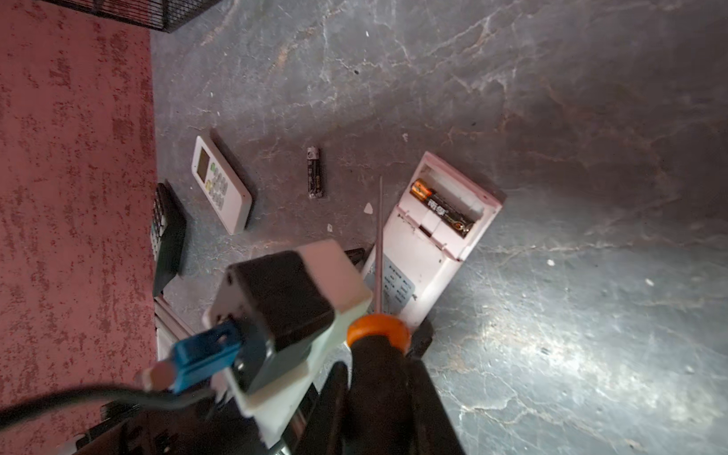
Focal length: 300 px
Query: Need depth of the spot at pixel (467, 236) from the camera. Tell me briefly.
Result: The depth is 17.2cm.
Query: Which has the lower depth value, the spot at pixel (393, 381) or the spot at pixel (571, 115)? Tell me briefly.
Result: the spot at pixel (393, 381)
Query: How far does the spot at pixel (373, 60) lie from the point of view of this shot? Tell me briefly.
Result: Estimated at 21.2cm.
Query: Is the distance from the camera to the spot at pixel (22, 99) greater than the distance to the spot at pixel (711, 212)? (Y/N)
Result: Y
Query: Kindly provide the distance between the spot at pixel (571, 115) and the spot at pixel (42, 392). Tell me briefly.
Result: About 83.0cm.
